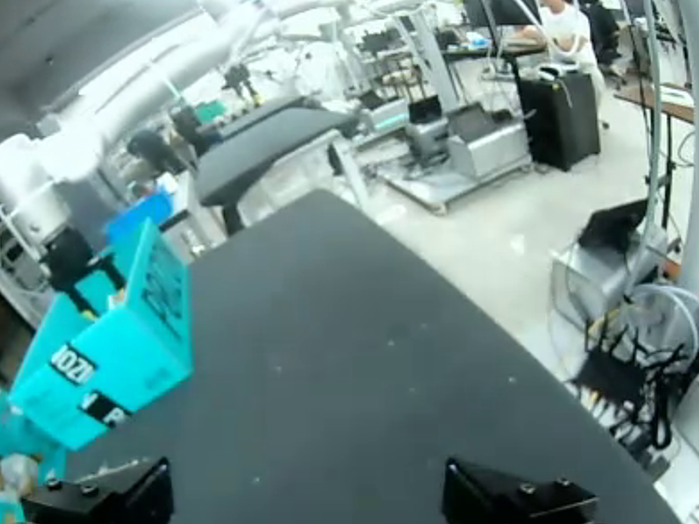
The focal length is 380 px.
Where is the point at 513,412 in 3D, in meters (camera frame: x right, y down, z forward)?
(0.151, 0.126, 0.297)

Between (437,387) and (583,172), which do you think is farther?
(583,172)

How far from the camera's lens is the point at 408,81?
3.587 meters

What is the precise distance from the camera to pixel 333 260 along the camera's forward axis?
0.607 m

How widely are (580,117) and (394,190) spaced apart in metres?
1.294

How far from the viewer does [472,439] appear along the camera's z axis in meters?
0.292

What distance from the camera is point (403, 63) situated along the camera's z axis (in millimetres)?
3669

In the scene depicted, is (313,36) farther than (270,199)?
No

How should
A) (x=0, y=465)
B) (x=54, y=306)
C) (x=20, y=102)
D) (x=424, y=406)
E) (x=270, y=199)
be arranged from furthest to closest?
(x=20, y=102), (x=270, y=199), (x=0, y=465), (x=54, y=306), (x=424, y=406)

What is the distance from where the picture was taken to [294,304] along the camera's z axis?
54.9 cm

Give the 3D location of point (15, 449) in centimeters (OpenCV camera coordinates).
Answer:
(-186.4, 95.2, 128.7)

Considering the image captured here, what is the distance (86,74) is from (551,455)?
5741 millimetres

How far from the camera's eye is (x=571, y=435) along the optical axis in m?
0.257

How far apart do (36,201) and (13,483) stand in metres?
1.881

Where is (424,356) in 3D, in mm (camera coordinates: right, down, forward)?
(81, 98, 387)

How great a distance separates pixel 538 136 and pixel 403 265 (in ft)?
6.364

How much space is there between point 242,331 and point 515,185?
189.7cm

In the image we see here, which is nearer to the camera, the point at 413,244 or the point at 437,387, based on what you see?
the point at 437,387

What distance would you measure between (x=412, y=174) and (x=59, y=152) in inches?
81.95

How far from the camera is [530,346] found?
1.082 m

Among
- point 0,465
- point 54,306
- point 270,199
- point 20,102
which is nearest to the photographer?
point 54,306

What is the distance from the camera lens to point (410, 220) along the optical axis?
6.705 ft

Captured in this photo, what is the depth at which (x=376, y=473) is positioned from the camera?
0.977 feet
